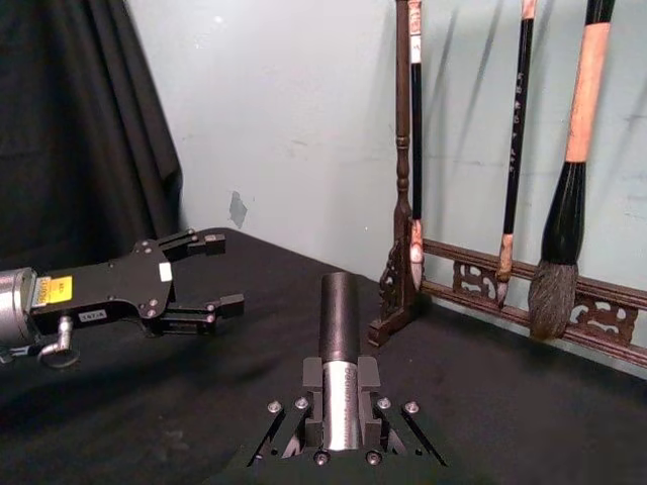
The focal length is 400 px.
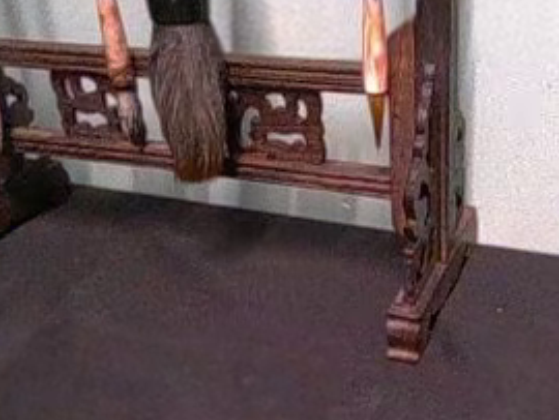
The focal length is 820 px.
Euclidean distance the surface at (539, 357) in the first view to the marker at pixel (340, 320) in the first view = 30 centimetres
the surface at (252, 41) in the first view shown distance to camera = 59 centimetres
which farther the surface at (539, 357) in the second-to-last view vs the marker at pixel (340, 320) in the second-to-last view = The surface at (539, 357) in the second-to-last view
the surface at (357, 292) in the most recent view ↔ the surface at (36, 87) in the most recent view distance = 22 centimetres
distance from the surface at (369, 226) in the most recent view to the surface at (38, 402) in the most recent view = 19 centimetres
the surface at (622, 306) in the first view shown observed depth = 28 centimetres
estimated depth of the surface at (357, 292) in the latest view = 37 centimetres
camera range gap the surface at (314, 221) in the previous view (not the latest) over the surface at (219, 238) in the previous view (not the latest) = 25 centimetres
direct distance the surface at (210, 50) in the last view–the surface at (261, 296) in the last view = 11 centimetres
